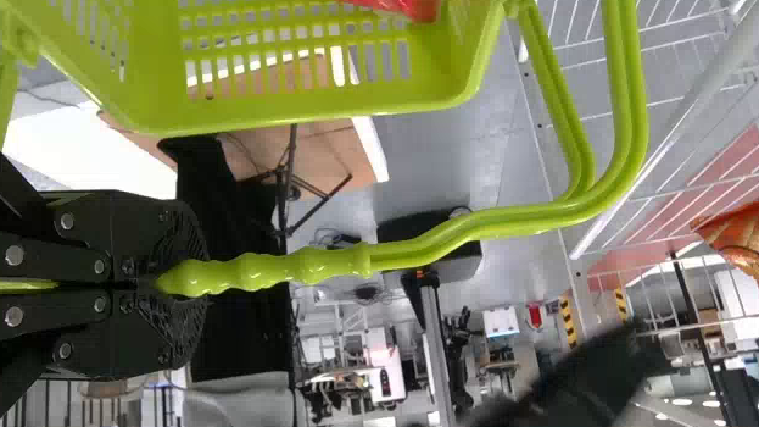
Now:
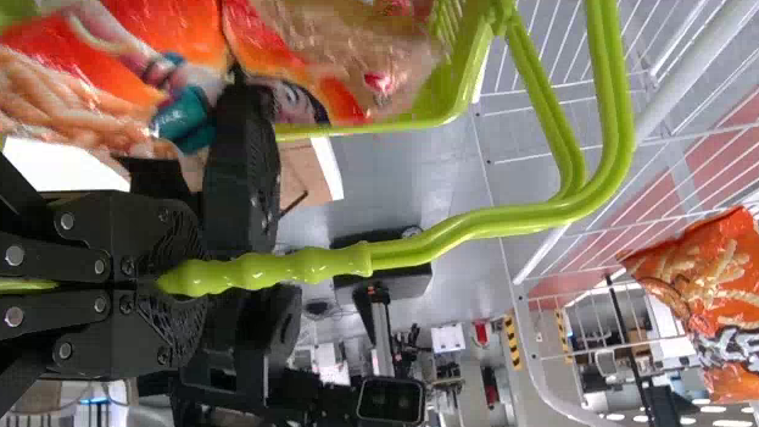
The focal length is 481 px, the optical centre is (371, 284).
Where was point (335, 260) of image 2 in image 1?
moved
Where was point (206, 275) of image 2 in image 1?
moved
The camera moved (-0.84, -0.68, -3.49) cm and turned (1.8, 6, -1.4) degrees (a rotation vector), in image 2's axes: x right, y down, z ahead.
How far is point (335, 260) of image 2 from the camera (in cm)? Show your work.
In image 1: it moved, so can't triangulate
Depth ~ 15.6 cm
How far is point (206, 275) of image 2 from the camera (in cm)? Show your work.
In image 1: it moved, so can't triangulate
Depth ~ 15.8 cm
